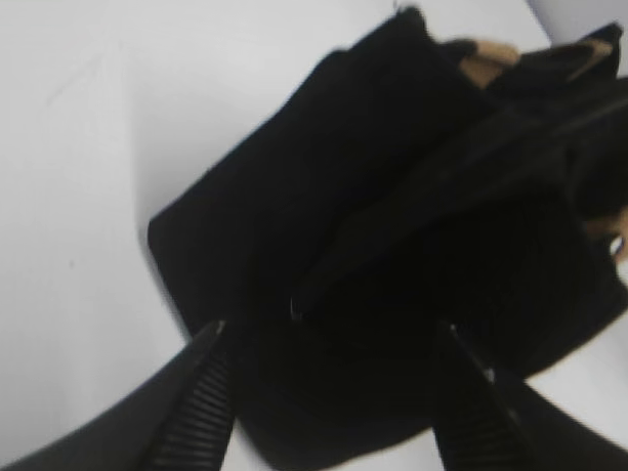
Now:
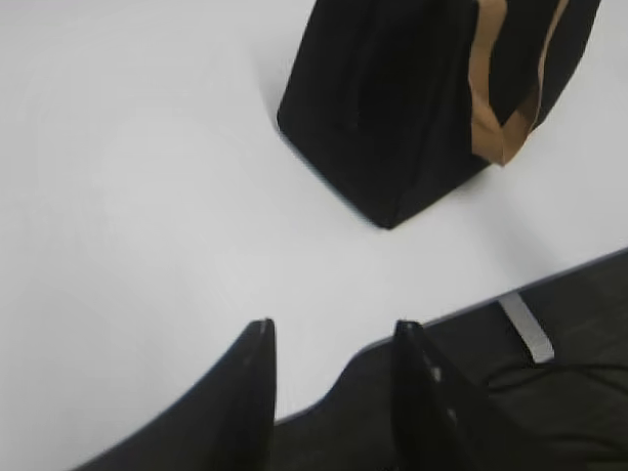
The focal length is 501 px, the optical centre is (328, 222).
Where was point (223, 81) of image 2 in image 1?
out of view
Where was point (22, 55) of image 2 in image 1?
out of view
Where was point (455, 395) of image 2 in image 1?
on the gripper
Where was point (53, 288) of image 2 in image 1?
out of view
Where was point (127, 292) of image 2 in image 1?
out of view
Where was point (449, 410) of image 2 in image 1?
on the gripper
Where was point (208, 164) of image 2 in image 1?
out of view
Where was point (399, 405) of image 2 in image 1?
on the gripper
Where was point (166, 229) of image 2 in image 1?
out of view
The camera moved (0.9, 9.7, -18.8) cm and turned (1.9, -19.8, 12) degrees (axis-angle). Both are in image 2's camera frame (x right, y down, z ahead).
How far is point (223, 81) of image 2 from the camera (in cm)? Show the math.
Same point in image 1: out of view, so can't triangulate
Estimated depth ≈ 45.3 cm
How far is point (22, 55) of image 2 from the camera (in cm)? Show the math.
Same point in image 1: out of view, so can't triangulate
Estimated depth ≈ 43.7 cm
